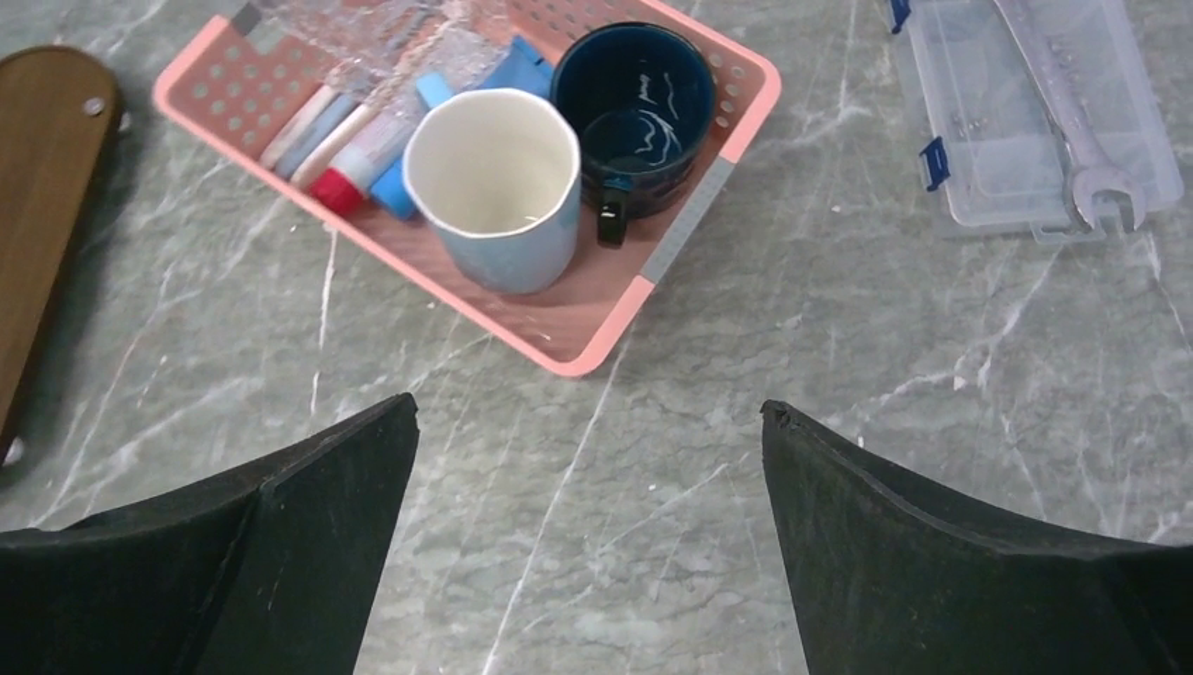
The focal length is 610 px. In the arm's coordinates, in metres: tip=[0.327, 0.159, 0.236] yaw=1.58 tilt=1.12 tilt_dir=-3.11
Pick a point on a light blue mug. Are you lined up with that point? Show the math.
Light blue mug: pixel (493, 183)
Where the gripper would land if it went straight down: (617, 460)
Gap right in the image ≈ -0.063 m
Gap up in the image ≈ 0.140 m
Image right, in the arm's axes = (cos(yaw), sin(yaw)) = (cos(1.58), sin(1.58)) = (-0.009, 1.000)
Image up, in the arm's axes = (-sin(yaw), cos(yaw)) = (-1.000, -0.009)
Move = gap right · image right + gap up · image up = -0.063 · (-0.009, 1.000) + 0.140 · (-1.000, -0.009) = (-0.139, -0.064) m
New position = tip + move = (0.327, 0.159) + (-0.139, -0.064) = (0.188, 0.095) m
Distance to move = √((-0.139)² + (-0.064)²) = 0.153 m
Lined up (within 0.02 m)? 0.153 ≥ 0.02, so no
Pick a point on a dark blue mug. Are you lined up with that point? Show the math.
Dark blue mug: pixel (633, 106)
Where the gripper would land if it went straight down: (617, 460)
Gap right in the image ≈ 0.012 m
Gap up in the image ≈ 0.221 m
Image right, in the arm's axes = (cos(yaw), sin(yaw)) = (cos(1.58), sin(1.58)) = (-0.009, 1.000)
Image up, in the arm's axes = (-sin(yaw), cos(yaw)) = (-1.000, -0.009)
Move = gap right · image right + gap up · image up = 0.012 · (-0.009, 1.000) + 0.221 · (-1.000, -0.009) = (-0.221, 0.010) m
New position = tip + move = (0.327, 0.159) + (-0.221, 0.010) = (0.106, 0.169) m
Distance to move = √((-0.221)² + 0.010²) = 0.221 m
Lined up (within 0.02 m)? 0.221 ≥ 0.02, so no
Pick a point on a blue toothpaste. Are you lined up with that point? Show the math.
Blue toothpaste: pixel (524, 66)
Where the gripper would land if it went straight down: (617, 460)
Gap right in the image ≈ -0.063 m
Gap up in the image ≈ 0.262 m
Image right, in the arm's axes = (cos(yaw), sin(yaw)) = (cos(1.58), sin(1.58)) = (-0.009, 1.000)
Image up, in the arm's axes = (-sin(yaw), cos(yaw)) = (-1.000, -0.009)
Move = gap right · image right + gap up · image up = -0.063 · (-0.009, 1.000) + 0.262 · (-1.000, -0.009) = (-0.261, -0.065) m
New position = tip + move = (0.327, 0.159) + (-0.261, -0.065) = (0.066, 0.094) m
Distance to move = √((-0.261)² + (-0.065)²) = 0.269 m
Lined up (within 0.02 m)? 0.269 ≥ 0.02, so no
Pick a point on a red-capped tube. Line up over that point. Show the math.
Red-capped tube: pixel (345, 180)
Where the gripper would land if it went straight down: (617, 460)
Gap right in the image ≈ -0.167 m
Gap up in the image ≈ 0.168 m
Image right, in the arm's axes = (cos(yaw), sin(yaw)) = (cos(1.58), sin(1.58)) = (-0.009, 1.000)
Image up, in the arm's axes = (-sin(yaw), cos(yaw)) = (-1.000, -0.009)
Move = gap right · image right + gap up · image up = -0.167 · (-0.009, 1.000) + 0.168 · (-1.000, -0.009) = (-0.166, -0.169) m
New position = tip + move = (0.327, 0.159) + (-0.166, -0.169) = (0.161, -0.010) m
Distance to move = √((-0.166)² + (-0.169)²) = 0.237 m
Lined up already (within 0.02 m)? 0.237 ≥ 0.02, so no
